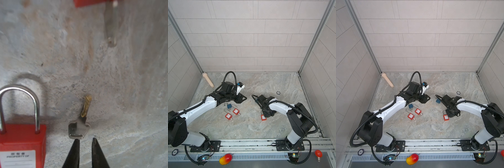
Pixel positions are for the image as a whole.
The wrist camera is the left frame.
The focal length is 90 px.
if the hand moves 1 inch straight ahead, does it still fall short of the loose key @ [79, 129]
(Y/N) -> N
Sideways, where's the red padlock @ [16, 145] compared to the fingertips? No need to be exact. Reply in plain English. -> Measured left/right from the fingertips, the red padlock @ [16, 145] sits 2 inches to the left.
